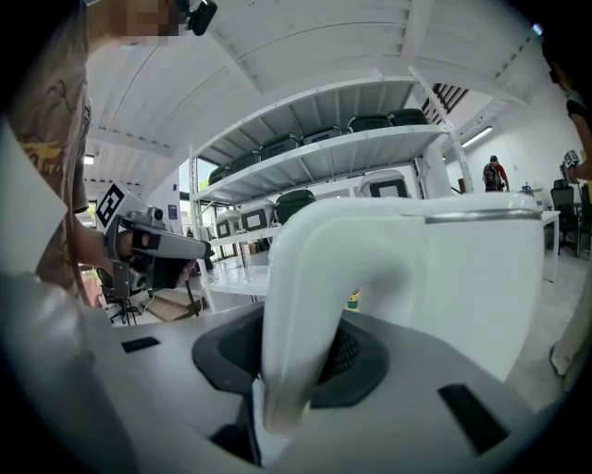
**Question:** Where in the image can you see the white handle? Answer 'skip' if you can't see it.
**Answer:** x=301, y=279

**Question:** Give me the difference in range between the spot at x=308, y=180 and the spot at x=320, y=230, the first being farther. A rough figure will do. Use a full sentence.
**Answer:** How much farther the spot at x=308, y=180 is than the spot at x=320, y=230 from the camera: 1.21 meters.

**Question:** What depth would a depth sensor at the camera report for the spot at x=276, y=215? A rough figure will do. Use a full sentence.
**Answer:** The distance from the camera to the spot at x=276, y=215 comes out to 1.01 meters.

